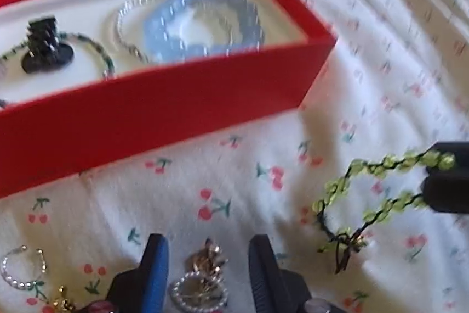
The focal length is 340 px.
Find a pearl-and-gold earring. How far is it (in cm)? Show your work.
Pixel: (201, 283)
Edge pixels: (184, 263), (226, 305)
Apparent span = √((226 - 184)² + (305 - 263)²) = 59 px
Physical span ≈ 2.5 cm
Depth = focal length · physical span / apparent span = 340 · 2.5 / 59 = 14.4 cm
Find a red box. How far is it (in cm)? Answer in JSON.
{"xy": [133, 112], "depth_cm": 13.1}
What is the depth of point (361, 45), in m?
0.236
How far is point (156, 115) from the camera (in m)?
0.140
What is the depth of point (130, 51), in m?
0.148
